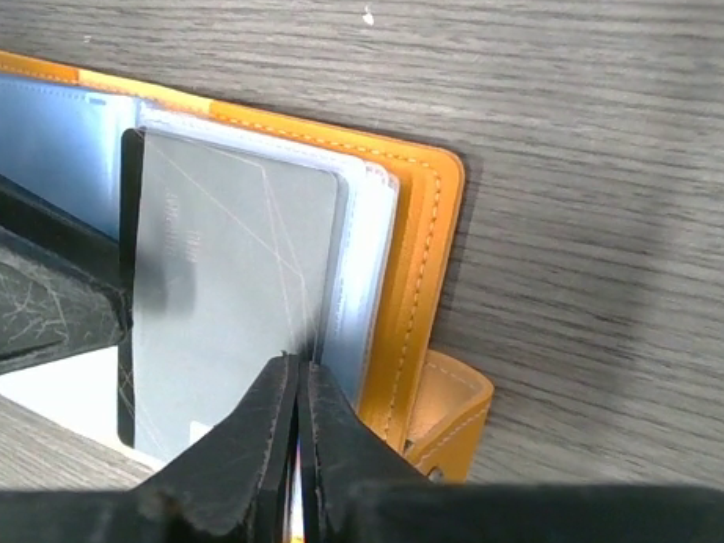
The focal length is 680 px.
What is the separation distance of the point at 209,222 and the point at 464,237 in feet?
0.183

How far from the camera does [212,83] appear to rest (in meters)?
0.153

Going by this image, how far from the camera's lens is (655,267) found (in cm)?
12.1

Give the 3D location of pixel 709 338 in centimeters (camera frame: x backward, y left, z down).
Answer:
(-11.9, -5.9, 1.2)

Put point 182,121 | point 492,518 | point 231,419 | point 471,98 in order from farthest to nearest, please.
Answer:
point 182,121 → point 471,98 → point 231,419 → point 492,518

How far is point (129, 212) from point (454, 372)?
0.275 feet

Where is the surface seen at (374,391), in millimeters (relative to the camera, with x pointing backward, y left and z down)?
(-144, -2, 26)

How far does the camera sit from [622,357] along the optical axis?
0.414 feet

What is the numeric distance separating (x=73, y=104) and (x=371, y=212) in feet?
0.277

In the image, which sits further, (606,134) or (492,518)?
(606,134)

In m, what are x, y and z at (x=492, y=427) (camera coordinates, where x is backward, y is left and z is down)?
(-0.141, -0.026, 0.032)

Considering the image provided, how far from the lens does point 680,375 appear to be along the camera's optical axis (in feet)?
0.402

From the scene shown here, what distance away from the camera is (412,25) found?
0.429 ft

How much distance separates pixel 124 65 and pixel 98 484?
4.99 inches

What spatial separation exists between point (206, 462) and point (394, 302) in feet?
0.204

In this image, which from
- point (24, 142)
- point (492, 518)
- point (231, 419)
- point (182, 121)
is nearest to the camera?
point (492, 518)

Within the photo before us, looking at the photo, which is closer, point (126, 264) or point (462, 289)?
point (462, 289)

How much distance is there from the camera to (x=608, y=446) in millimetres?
131

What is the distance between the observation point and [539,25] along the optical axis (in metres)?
0.121

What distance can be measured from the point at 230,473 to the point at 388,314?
0.208 ft

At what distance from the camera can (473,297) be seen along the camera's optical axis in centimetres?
13.7

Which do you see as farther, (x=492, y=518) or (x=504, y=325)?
(x=504, y=325)

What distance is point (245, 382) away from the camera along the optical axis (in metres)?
0.155
